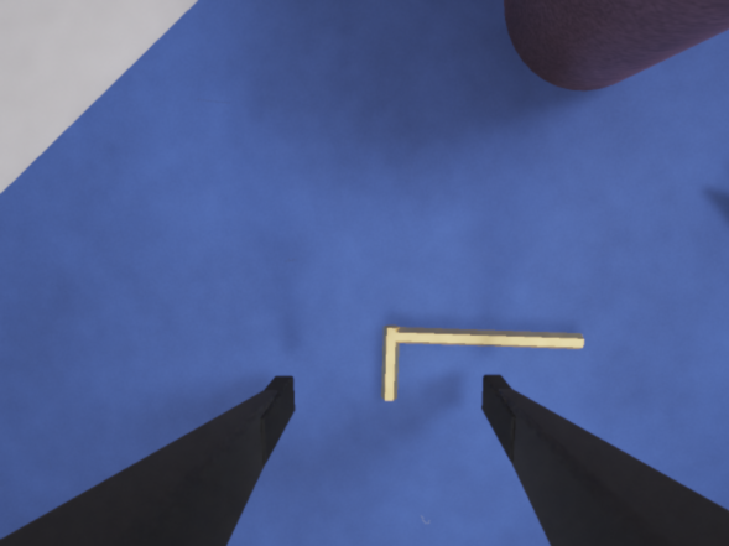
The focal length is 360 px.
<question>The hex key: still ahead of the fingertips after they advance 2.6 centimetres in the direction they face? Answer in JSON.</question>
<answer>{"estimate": false}</answer>
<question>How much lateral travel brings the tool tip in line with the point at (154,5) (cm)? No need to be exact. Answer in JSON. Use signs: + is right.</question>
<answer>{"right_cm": -9}</answer>
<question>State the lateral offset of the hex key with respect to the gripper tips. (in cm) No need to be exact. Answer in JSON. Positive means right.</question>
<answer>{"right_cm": 3}</answer>
